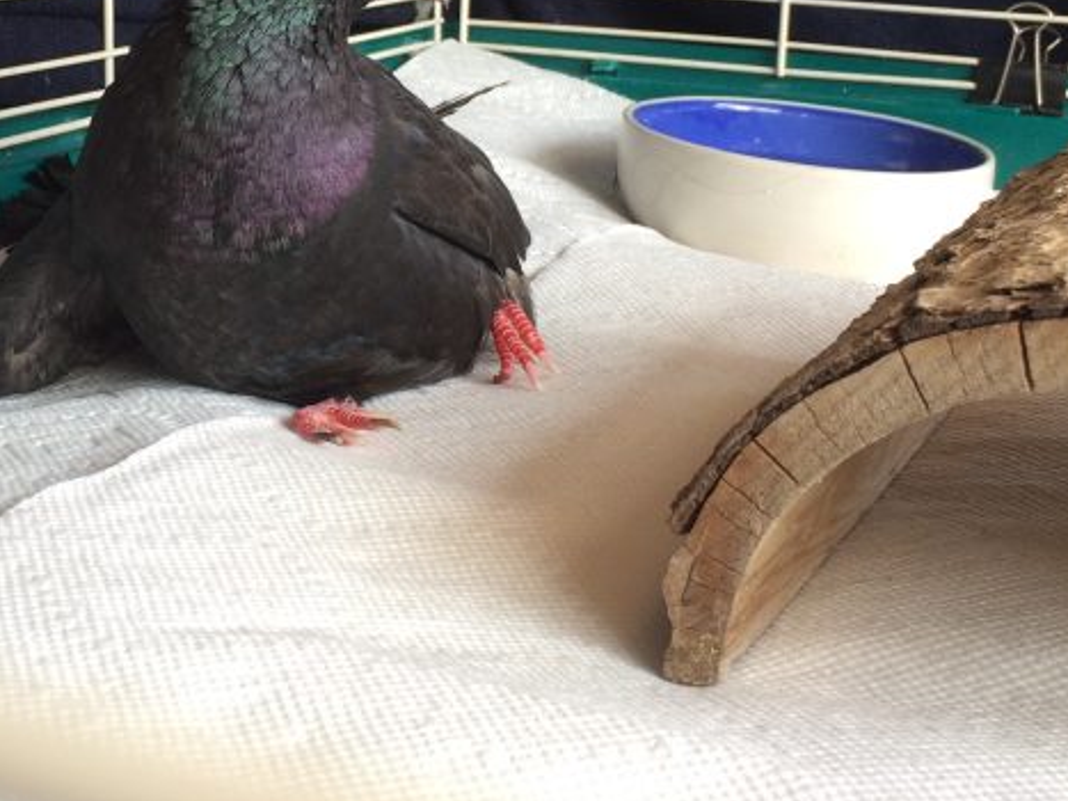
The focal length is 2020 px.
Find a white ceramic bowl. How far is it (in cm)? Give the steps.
Pixel: (796, 181)
Edge pixels: (618, 163), (989, 195)
Size in pixels = sqrt((989 - 618)^2 + (195 - 163)^2) = 372 px
True size: about 12.5 cm
Depth = focal length * true size / size in pixels = 2020 * 12.5 / 372 = 67.9 cm
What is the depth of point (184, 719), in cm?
37.8
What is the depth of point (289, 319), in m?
0.525
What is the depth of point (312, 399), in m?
0.547
